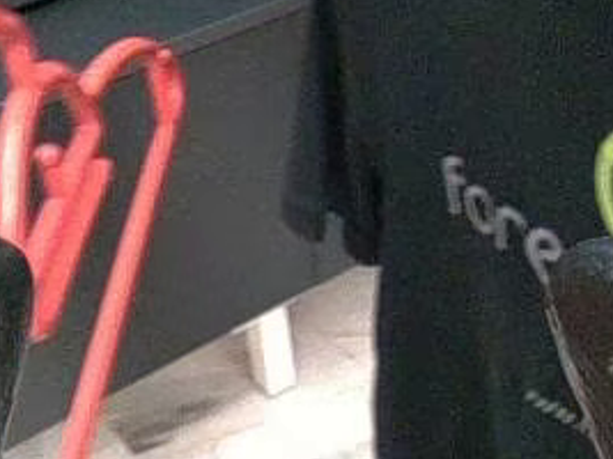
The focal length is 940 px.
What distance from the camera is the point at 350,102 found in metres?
0.538

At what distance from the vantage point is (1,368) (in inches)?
3.47

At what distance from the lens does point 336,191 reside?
0.600m

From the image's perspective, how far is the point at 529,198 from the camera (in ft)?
1.370

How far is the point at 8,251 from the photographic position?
0.094 m

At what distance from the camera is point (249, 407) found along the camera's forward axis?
1133 millimetres

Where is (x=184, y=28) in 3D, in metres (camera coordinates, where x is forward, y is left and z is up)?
(0.773, 0.102, 0.168)

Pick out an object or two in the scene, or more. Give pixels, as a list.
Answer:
- black T-shirt [476,336]

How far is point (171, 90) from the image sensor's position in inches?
17.41

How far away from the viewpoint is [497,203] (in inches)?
17.35

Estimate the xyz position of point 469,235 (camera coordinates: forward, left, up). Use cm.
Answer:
(47.7, -8.0, -0.2)
